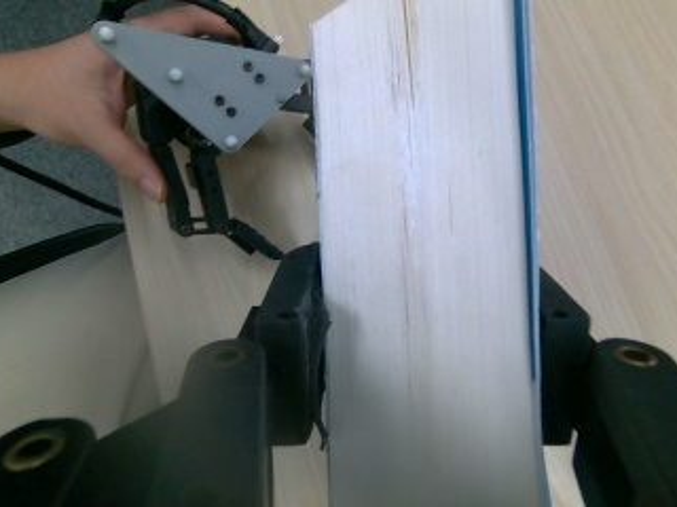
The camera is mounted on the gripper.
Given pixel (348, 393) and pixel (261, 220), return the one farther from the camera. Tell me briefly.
pixel (261, 220)
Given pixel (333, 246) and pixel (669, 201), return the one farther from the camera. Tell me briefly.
pixel (669, 201)
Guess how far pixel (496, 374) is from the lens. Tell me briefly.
Depth: 0.075 m.
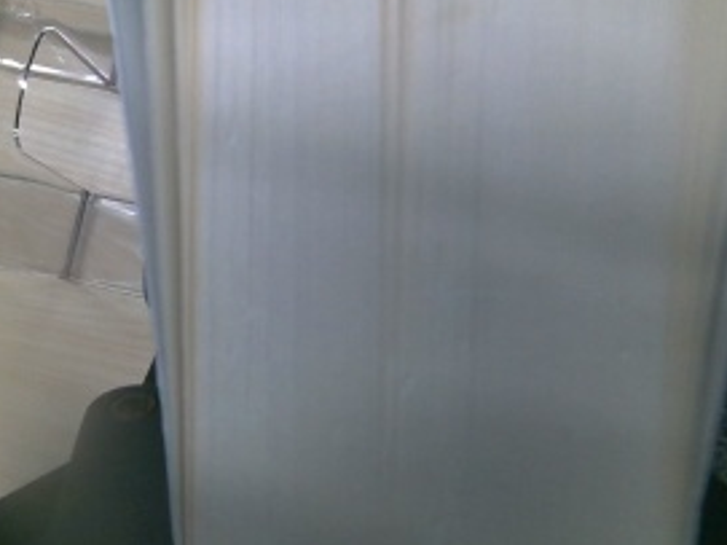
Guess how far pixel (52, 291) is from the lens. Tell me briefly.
Depth: 0.275 m.
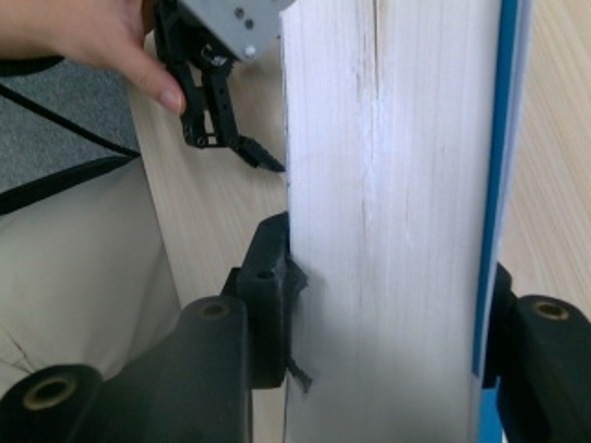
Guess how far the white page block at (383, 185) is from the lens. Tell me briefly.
Depth: 0.076 m.
